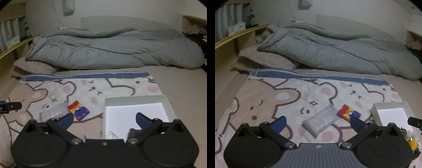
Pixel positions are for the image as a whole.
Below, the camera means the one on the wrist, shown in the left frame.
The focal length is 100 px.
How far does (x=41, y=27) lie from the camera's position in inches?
35.70

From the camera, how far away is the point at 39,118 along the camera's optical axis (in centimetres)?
36.0

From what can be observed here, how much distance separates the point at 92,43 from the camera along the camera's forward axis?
730 mm

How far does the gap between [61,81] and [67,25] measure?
88.2cm

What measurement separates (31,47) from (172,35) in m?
1.455

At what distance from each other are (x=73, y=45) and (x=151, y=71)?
2.172 ft

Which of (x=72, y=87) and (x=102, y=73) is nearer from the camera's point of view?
(x=72, y=87)

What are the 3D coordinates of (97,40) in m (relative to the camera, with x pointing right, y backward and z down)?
(-0.071, -0.764, -0.428)

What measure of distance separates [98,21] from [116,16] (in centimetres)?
22.5

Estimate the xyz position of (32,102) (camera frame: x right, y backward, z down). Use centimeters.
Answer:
(-42.4, -43.3, 7.8)

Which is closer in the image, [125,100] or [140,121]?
[140,121]

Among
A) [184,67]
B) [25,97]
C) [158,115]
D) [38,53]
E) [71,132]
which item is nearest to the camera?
[71,132]

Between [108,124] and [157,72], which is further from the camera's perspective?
[157,72]

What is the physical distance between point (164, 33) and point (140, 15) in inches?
14.36

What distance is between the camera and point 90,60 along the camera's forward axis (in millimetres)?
667

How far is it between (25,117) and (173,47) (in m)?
1.229

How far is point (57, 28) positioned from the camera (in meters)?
0.943

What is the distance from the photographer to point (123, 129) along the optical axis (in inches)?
12.77

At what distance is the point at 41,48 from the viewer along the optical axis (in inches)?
22.86

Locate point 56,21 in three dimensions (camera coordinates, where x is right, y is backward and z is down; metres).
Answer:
(-0.630, -0.888, -0.878)

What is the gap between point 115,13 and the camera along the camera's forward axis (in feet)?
2.852

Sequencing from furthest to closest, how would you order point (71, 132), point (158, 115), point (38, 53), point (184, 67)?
point (184, 67)
point (38, 53)
point (158, 115)
point (71, 132)

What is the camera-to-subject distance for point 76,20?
2.981ft
